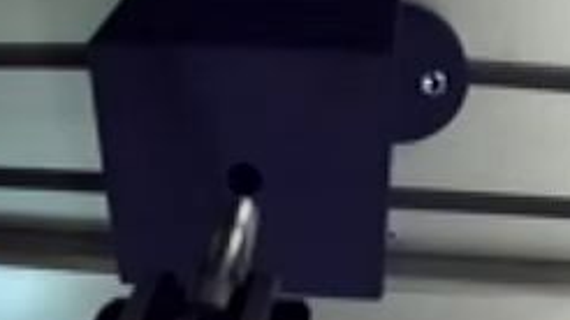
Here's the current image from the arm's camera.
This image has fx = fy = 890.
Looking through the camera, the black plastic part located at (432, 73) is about 269 millimeters away.
